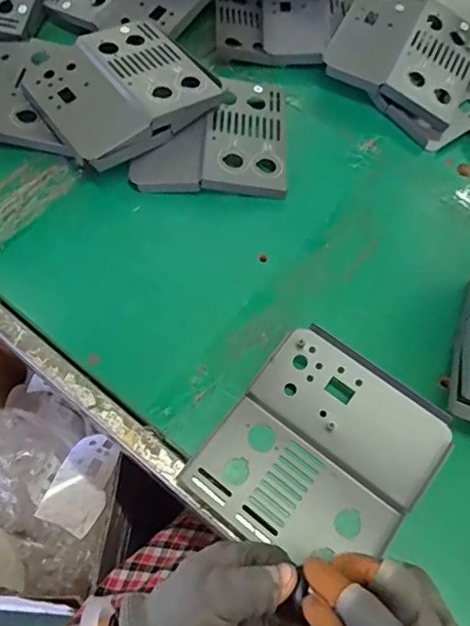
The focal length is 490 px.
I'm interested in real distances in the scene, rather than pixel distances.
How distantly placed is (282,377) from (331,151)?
0.923 ft

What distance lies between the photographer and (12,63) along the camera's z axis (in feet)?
1.94

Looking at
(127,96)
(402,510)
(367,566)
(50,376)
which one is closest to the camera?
(367,566)

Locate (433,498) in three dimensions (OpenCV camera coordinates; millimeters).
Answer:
(169, 158, 421)

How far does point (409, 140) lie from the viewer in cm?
57.8

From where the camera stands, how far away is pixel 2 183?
53.0 centimetres

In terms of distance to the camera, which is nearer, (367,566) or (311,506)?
(367,566)

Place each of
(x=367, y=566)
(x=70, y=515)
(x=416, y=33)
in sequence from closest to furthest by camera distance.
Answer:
(x=367, y=566) → (x=416, y=33) → (x=70, y=515)

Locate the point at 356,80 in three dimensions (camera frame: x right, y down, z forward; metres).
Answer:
(0.142, -0.272, 0.579)

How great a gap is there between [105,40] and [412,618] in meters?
0.61

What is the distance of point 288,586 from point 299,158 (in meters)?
0.42

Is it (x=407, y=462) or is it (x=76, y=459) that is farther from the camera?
(x=76, y=459)

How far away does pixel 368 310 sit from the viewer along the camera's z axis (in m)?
0.49

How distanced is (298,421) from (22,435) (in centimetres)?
53.3

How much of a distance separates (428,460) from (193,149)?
382mm

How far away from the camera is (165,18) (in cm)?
62.1

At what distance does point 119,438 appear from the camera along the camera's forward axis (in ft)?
1.37

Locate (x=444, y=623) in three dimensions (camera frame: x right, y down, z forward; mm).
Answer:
(111, 164, 261)

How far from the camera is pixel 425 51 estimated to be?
1.935ft

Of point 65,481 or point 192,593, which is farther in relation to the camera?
point 65,481

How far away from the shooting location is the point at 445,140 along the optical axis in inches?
22.76

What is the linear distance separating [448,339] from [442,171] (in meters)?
0.21

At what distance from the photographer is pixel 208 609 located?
274 mm
